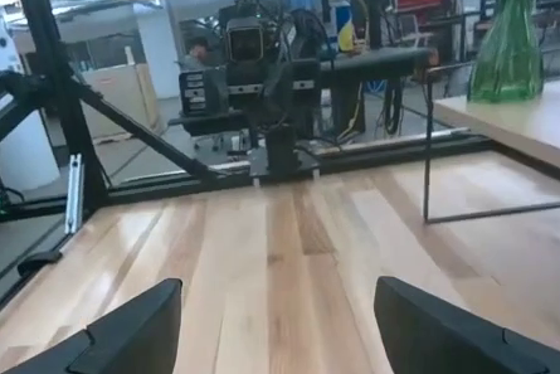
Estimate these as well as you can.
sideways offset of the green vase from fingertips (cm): right by 24
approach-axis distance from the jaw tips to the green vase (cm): 31
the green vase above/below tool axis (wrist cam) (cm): up by 5
